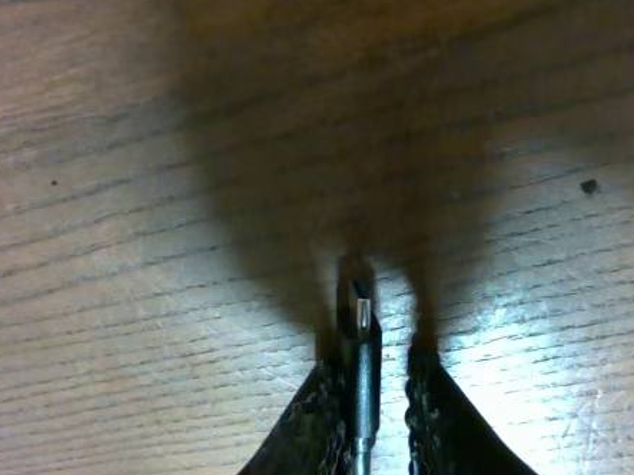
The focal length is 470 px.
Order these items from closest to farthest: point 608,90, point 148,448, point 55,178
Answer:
point 608,90
point 55,178
point 148,448

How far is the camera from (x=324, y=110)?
0.225ft

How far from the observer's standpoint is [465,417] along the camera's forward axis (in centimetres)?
6.6

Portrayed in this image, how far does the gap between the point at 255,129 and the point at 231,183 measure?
1.0 centimetres

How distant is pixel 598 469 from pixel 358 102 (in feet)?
0.317

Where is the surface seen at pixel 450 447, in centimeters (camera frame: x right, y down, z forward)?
(1.8, 2.8, 6.1)

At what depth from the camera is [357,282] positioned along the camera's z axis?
82 millimetres

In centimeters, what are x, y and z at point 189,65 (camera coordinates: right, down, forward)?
(-1.8, -2.5, 6.8)

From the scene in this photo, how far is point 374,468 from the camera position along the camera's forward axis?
0.105 m

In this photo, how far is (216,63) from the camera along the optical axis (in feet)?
0.222

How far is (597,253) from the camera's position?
0.238 ft

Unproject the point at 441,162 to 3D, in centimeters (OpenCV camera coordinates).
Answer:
(1.9, -1.1, 6.9)

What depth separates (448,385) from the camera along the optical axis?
0.077 meters

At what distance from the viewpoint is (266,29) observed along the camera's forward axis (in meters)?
0.064

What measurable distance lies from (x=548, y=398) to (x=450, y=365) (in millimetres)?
22

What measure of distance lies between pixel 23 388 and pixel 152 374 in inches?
1.24

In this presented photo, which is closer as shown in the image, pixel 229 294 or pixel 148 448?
pixel 229 294

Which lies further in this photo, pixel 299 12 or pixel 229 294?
pixel 229 294

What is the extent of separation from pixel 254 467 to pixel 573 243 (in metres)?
0.059

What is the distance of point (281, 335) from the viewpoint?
0.091 meters

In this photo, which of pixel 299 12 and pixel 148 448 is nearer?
pixel 299 12

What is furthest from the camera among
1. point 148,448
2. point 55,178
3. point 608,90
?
point 148,448

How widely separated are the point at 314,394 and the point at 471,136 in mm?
53
